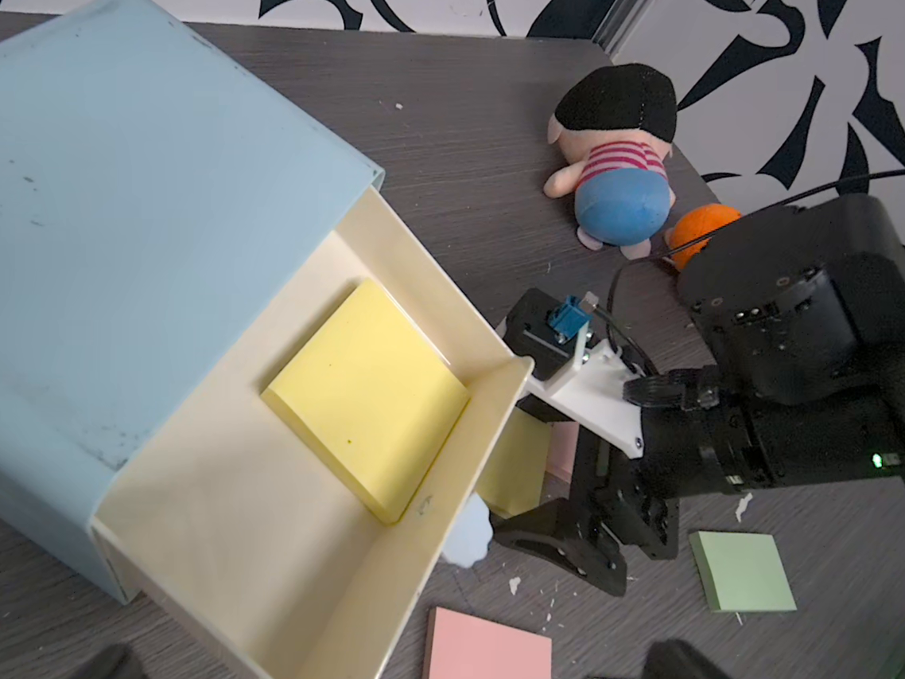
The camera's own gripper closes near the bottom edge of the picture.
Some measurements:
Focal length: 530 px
how far forward must the claw go to be level with the top drawer located at (433,508)
Give it in millimeters. A rough figure will do. Answer: Around 106 mm to go.
Is the top drawer located at (433,508) on the left or right of the gripper as seen in the photo? Answer: Right.
